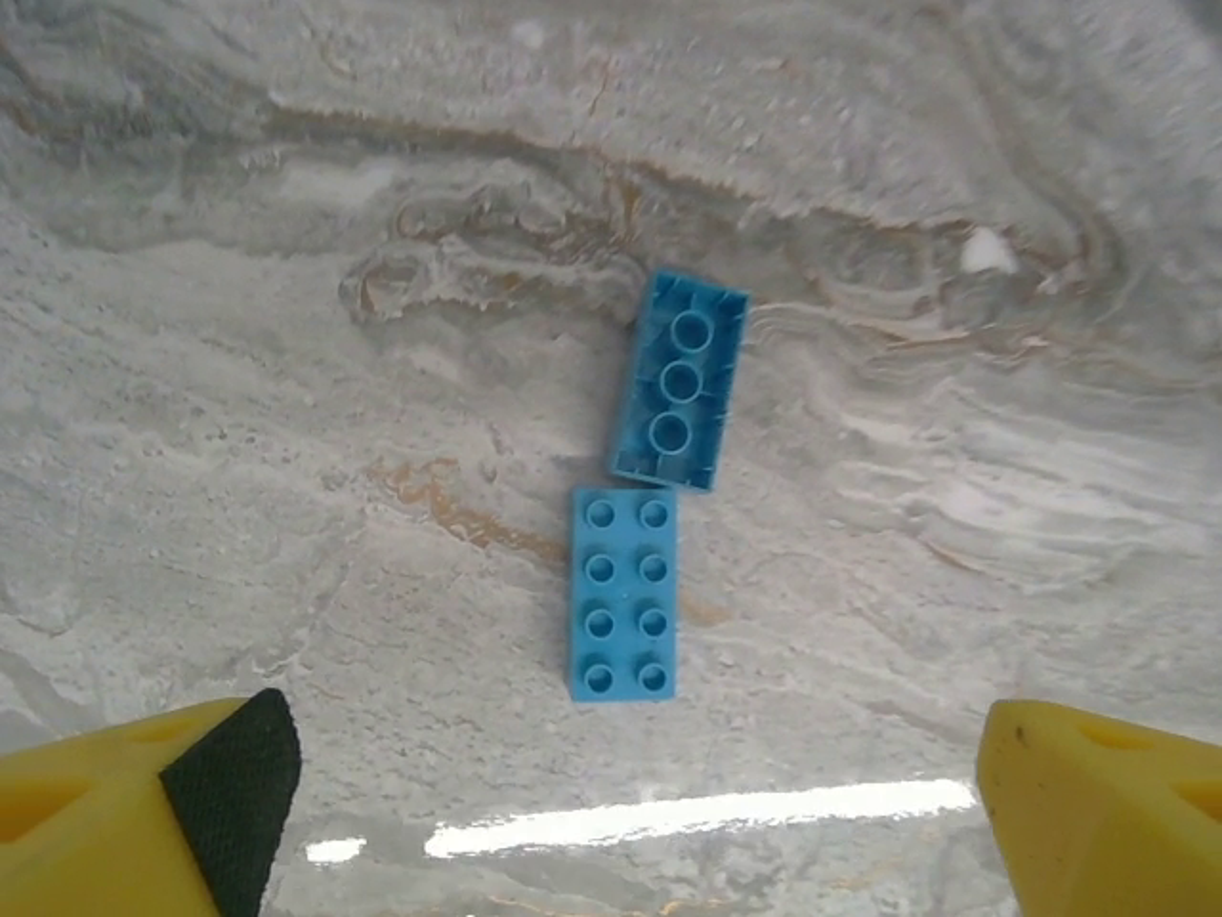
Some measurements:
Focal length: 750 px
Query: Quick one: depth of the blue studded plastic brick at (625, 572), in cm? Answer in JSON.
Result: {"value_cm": 22.6}
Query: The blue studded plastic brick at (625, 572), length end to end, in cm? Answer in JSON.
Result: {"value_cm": 6.3}
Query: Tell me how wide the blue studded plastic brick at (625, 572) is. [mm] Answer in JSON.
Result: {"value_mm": 32}
